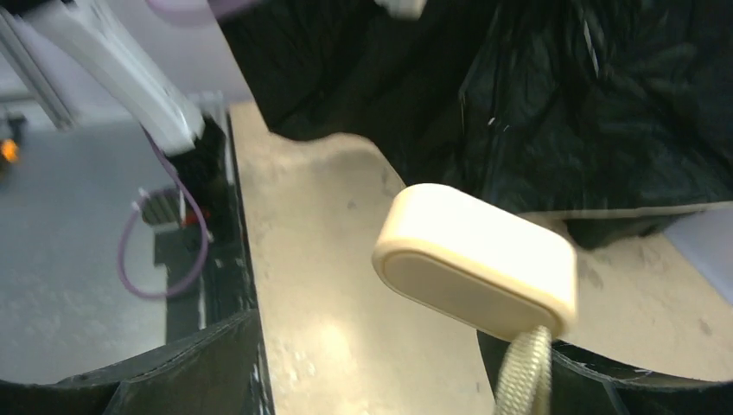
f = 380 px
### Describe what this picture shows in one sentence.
A blurry, tilted view from a gripper shows a cream rounded block close to the camera above a tan tabletop, with crumpled black material behind it and a grey floor with a purple cable to the left.

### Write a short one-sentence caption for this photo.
A cream-coloured rounded block on a pale stem seen above a tan tabletop, with black sheeting behind it.

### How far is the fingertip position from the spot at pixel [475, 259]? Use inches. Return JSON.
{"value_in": 2.9}

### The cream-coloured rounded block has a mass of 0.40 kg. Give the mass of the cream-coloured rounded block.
0.40 kg

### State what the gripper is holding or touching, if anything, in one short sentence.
The gripper doesn't clearly appear to be holding anything, though a cream-coloured rounded block on a pale stem is in front of its dark fingers.

